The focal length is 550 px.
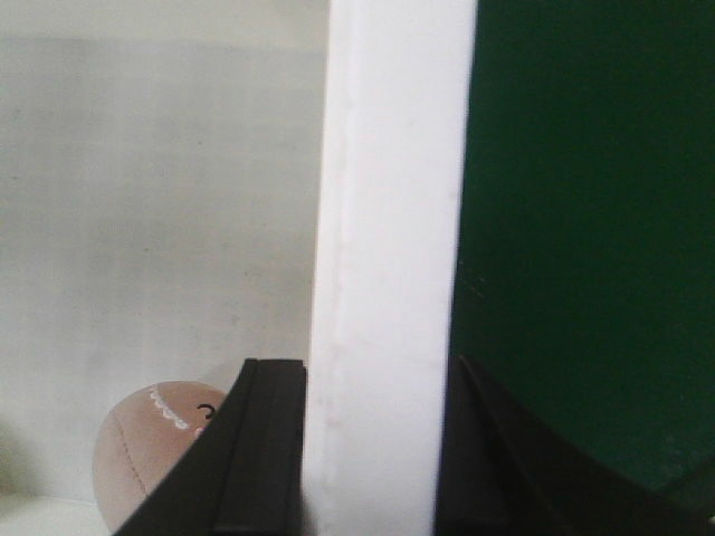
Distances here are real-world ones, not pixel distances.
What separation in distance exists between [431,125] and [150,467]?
0.209m

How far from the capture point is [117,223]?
0.308 m

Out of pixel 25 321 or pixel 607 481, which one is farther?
pixel 25 321

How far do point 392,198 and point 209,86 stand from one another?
0.831ft

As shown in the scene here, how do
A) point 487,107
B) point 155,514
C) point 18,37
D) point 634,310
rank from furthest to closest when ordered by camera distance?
1. point 487,107
2. point 634,310
3. point 18,37
4. point 155,514

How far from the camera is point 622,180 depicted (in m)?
0.393

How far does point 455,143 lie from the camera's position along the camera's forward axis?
79 millimetres

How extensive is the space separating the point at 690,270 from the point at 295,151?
27.8 cm

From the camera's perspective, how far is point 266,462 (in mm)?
82

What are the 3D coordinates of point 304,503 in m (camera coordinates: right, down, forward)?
(-0.008, 0.037, 0.082)

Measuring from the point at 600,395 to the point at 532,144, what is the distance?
180mm

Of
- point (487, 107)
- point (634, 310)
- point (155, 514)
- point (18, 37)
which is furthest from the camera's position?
point (487, 107)

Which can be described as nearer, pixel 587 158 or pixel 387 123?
pixel 387 123

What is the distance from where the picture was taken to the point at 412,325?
80mm

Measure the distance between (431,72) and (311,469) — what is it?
2.36 inches

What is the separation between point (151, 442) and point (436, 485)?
0.625ft

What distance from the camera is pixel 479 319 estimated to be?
0.377m

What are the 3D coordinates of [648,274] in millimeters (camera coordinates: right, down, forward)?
(197, 13, 378)

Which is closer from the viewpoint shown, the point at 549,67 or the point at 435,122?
the point at 435,122

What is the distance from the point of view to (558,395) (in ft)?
1.197

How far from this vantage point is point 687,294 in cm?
37.4

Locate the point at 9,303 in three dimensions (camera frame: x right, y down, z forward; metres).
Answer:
(-0.192, 0.026, 0.307)

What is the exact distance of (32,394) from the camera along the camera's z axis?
308 mm
